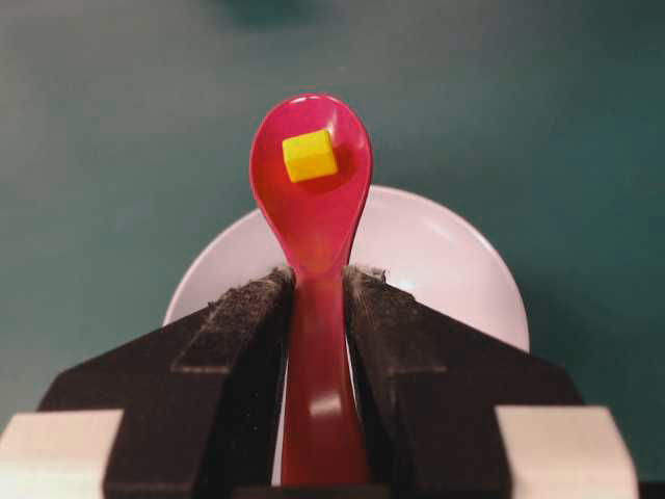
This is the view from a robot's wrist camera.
Q1. Which one is farther, camera-wise: point [449, 79] or point [632, 377]?
A1. Point [449, 79]

Q2. What depth does the camera see point [635, 356] at?
A2. About 0.315m

Q3. Give me the depth of point [269, 90].
A3. About 0.451m

